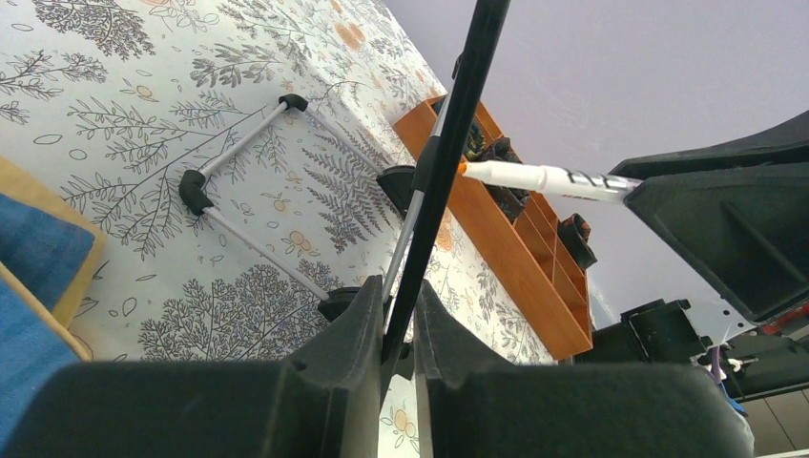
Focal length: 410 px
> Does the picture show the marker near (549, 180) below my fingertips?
No.
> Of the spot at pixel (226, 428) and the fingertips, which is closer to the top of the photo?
The fingertips are nearer the top of the photo than the spot at pixel (226, 428).
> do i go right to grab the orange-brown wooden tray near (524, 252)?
Yes
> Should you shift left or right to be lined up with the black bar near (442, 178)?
The answer is right.
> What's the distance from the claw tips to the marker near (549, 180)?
It's 6.6 centimeters.
